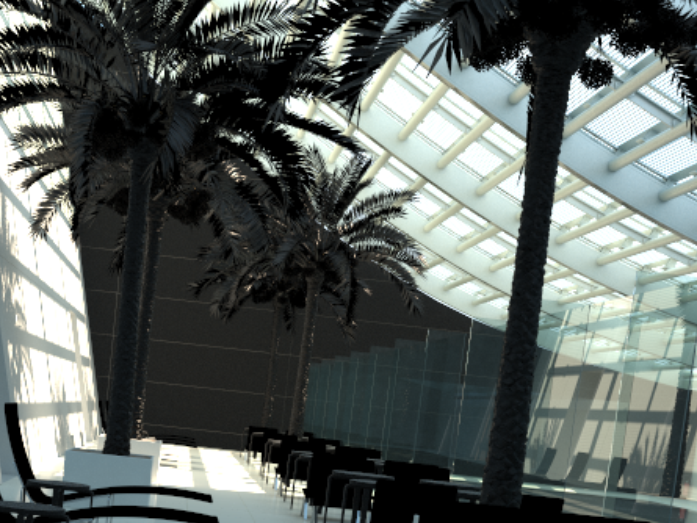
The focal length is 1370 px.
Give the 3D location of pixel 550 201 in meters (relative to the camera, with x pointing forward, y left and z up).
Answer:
(10.88, -1.52, 0.42)

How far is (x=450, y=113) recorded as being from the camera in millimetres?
26048

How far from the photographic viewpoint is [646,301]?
10.3 meters

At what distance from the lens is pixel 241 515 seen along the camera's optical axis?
55.1 feet

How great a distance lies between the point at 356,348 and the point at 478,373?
2532cm

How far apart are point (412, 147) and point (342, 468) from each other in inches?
524

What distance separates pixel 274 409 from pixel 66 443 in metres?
13.5

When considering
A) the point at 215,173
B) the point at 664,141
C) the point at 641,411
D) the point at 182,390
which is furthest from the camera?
the point at 182,390

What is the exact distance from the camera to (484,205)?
29.0 meters

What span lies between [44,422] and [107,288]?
16713 millimetres

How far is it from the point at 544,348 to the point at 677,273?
47.9 ft

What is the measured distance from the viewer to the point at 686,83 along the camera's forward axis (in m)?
12.6

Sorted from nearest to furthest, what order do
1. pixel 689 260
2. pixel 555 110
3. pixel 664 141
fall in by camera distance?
pixel 555 110 → pixel 664 141 → pixel 689 260

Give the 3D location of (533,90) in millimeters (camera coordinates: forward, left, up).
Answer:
(12705, -1585, 1425)

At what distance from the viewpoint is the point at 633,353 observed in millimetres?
10286

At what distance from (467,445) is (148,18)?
19.3 feet

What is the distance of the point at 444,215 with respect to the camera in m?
32.4

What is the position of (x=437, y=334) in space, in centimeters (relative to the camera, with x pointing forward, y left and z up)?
(1878, -120, -98)

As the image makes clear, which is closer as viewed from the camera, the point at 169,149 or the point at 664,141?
the point at 169,149

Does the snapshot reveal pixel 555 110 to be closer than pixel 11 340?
Yes

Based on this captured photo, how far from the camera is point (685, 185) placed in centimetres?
2193

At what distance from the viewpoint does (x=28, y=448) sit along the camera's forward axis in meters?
21.0

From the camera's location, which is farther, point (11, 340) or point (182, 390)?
point (182, 390)
